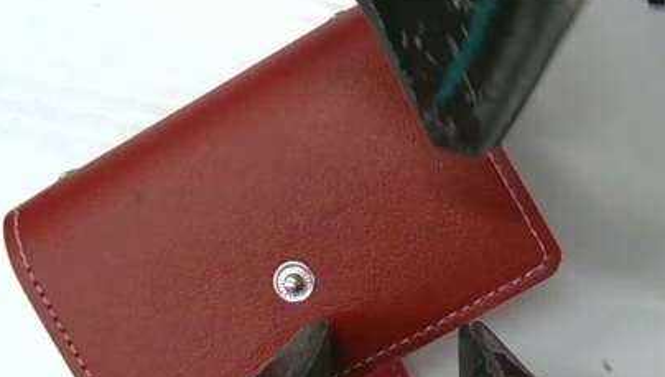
At what distance from the camera does the point at [361, 188] appear? Round it.
=> The point at [361, 188] has a depth from the camera of 15 cm.
Give the depth of the point at [223, 20] relative to the camera. Round it.
=> Along the camera's viewing axis, the point at [223, 20] is 18 cm out.
Camera-to-point at [611, 30] range? Round it.
=> Relative to the camera, the point at [611, 30] sits at a depth of 17 cm.
How far away from the viewer does the point at [627, 9] sit? Round it.
=> Seen from the camera, the point at [627, 9] lies at a depth of 17 cm.
What's the 3D distance the point at [41, 242] to the point at [611, 30]? Round it.
=> Measured in 3D, the distance from the point at [41, 242] to the point at [611, 30] is 14 cm.
